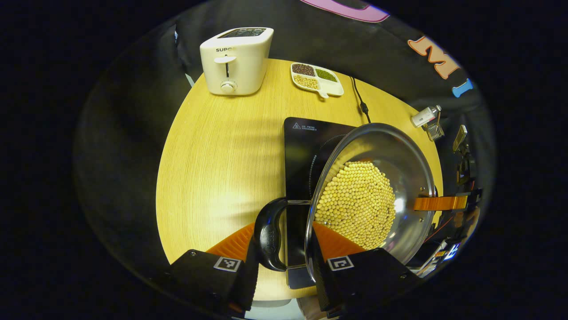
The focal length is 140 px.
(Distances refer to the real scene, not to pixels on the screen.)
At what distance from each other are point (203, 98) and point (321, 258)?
14.87 inches

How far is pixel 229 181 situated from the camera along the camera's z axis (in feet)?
0.75

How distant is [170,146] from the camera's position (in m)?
0.22

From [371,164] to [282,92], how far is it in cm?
27.3

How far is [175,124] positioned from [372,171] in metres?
0.40

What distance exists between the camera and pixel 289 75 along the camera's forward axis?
33.9 cm

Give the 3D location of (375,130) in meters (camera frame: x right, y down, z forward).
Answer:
(0.118, -0.047, 0.153)

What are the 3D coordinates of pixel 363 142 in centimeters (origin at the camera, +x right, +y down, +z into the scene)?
(10.8, -3.1, 17.0)

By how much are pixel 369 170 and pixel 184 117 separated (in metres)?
0.38

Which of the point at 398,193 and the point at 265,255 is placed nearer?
the point at 265,255

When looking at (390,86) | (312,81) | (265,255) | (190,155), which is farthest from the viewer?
(390,86)

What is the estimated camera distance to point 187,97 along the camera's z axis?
0.833ft

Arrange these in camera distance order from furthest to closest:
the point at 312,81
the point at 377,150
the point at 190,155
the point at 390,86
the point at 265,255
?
the point at 390,86 > the point at 312,81 > the point at 190,155 > the point at 377,150 > the point at 265,255

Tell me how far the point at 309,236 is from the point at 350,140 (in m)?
0.12

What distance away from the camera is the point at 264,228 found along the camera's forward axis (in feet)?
0.33

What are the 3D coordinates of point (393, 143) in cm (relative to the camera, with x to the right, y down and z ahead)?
(16.9, -3.4, 17.2)

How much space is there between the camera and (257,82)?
10.17 inches

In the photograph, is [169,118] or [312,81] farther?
[169,118]

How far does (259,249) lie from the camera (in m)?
0.09

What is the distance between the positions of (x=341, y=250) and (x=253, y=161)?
208mm

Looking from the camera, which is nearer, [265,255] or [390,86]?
[265,255]

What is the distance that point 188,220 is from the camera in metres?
0.19

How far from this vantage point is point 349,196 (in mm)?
183
